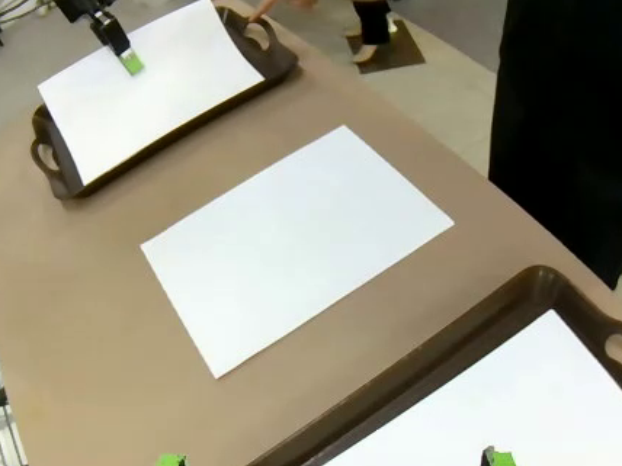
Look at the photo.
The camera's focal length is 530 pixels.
Longest visible extent of the sheet at (257,262)?
a) 29 cm
b) 20 cm
a)
What depth would a depth sensor at the camera report for the sheet at (257,262)?
a) 26 cm
b) 13 cm
c) 56 cm
d) 118 cm
c)
